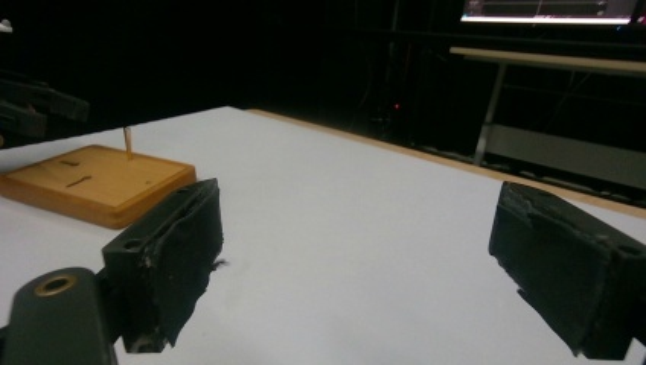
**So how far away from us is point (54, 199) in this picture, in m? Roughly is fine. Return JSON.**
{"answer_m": 0.33}

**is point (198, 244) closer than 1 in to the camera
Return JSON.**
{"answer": false}

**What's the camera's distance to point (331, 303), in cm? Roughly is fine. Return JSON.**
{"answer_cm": 25}

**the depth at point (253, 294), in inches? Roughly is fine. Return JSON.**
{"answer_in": 10}

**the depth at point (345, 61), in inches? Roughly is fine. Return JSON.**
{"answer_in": 61}

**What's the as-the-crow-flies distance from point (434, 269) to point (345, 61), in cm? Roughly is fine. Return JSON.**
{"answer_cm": 142}

